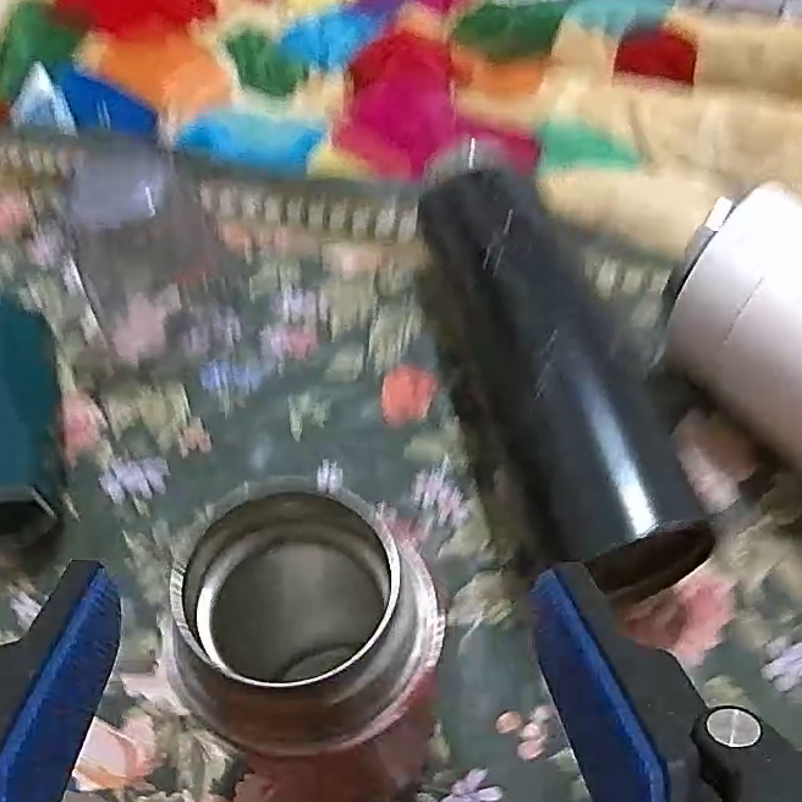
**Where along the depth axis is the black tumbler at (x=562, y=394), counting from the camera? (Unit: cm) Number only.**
23.9

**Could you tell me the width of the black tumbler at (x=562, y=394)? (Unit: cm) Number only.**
5.9

